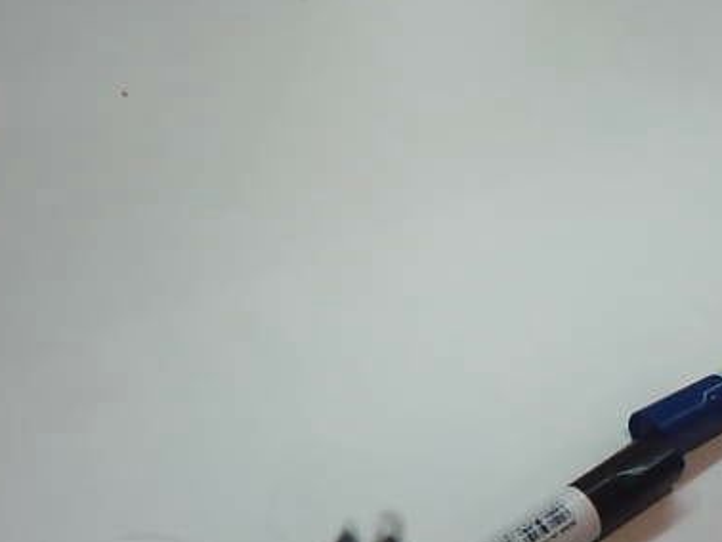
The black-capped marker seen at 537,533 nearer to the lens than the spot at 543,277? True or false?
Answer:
true
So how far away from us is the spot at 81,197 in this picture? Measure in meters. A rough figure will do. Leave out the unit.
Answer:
0.33
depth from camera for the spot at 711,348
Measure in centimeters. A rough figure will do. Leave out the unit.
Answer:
27
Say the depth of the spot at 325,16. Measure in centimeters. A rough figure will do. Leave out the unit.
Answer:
43
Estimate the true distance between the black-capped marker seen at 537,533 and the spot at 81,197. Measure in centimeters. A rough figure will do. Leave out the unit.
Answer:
20
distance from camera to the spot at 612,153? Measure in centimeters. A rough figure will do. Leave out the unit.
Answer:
35
